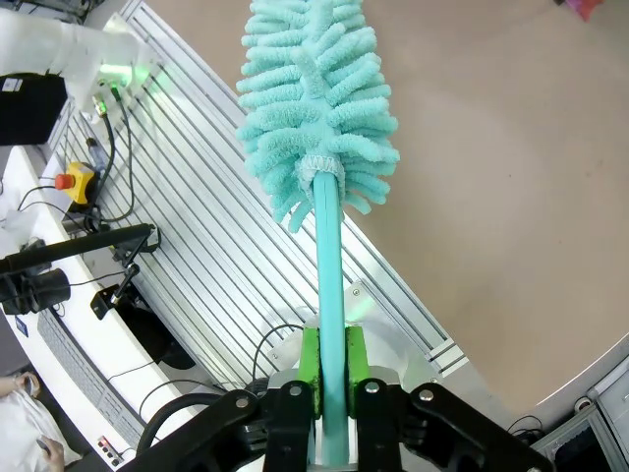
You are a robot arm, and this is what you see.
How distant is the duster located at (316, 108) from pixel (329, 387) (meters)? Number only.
0.106
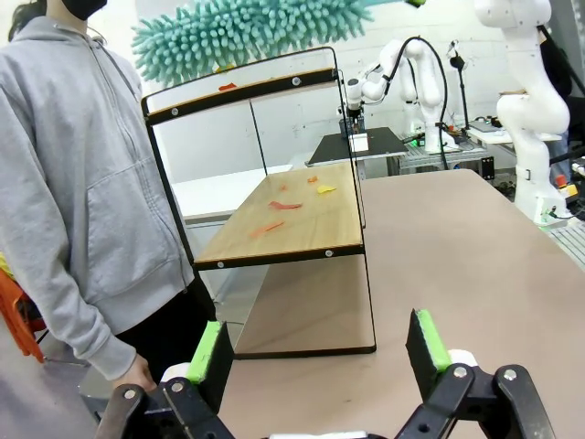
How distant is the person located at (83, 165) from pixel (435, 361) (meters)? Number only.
0.528
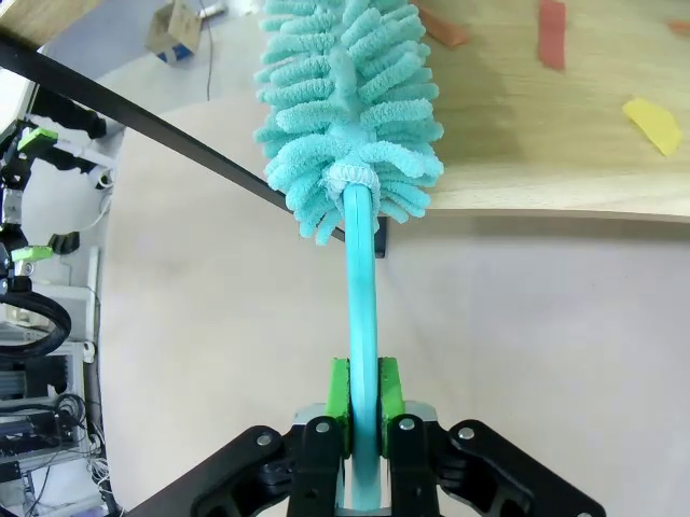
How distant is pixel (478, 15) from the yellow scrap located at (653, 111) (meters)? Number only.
0.122
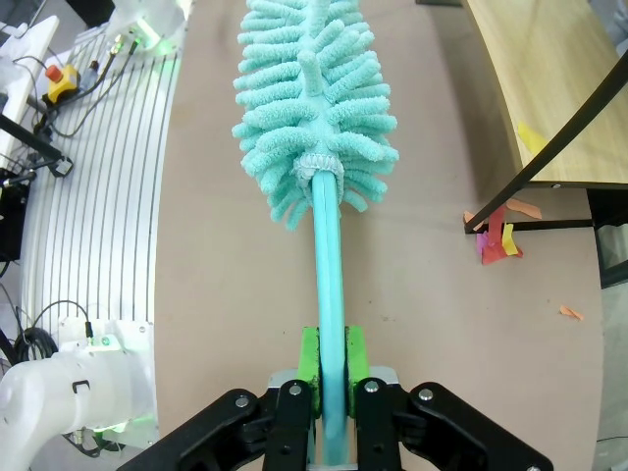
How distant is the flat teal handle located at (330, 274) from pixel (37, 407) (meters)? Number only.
0.428
